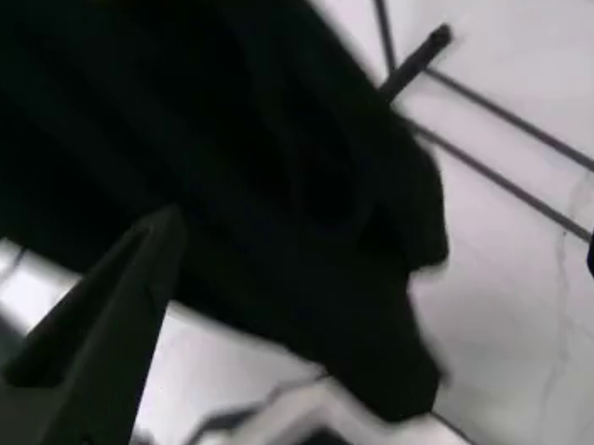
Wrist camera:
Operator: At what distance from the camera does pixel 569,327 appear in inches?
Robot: about 39.3 inches
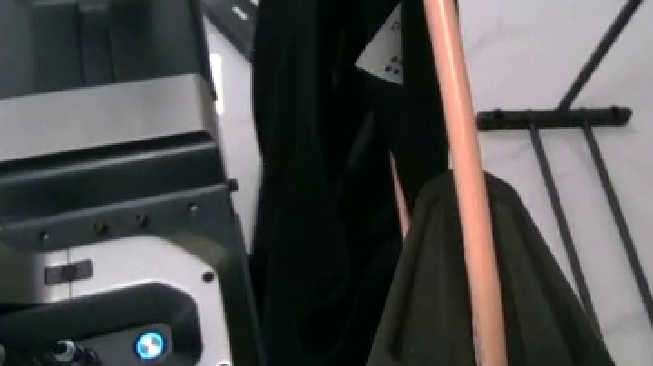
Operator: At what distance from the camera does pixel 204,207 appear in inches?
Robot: about 16.8 inches
